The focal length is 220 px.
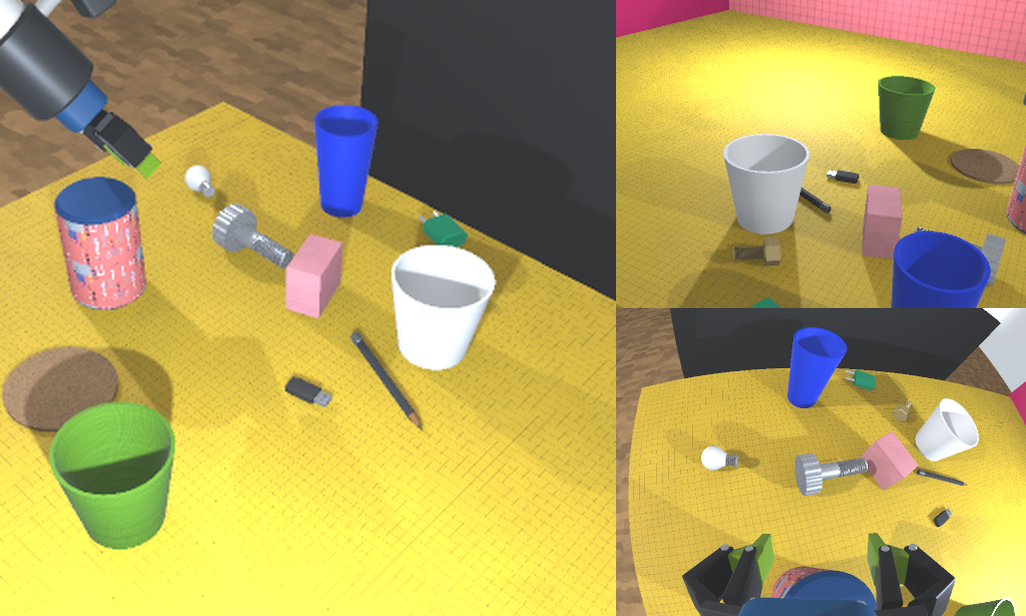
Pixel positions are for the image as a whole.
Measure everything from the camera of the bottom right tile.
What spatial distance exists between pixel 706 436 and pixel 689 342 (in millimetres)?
451

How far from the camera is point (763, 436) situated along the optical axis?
29.0cm

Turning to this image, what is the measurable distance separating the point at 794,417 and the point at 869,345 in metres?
0.581

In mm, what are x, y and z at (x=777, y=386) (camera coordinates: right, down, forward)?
(-71, -119, 332)

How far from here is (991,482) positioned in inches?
15.34

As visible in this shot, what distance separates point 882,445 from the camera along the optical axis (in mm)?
269

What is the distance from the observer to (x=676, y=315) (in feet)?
1.324

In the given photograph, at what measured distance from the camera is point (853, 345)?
0.706 metres

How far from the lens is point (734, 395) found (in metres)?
0.305

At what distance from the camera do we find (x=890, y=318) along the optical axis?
60.9 cm

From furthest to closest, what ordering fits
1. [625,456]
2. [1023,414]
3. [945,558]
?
[625,456] > [1023,414] > [945,558]

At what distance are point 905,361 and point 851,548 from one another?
2.816 ft

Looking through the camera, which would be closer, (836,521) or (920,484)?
(836,521)

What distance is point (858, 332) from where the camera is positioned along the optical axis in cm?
65.2

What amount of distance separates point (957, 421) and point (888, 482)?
189 millimetres

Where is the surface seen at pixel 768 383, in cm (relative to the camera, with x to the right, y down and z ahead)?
(-8.5, -12.4, 33.0)

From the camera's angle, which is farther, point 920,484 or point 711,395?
point 920,484
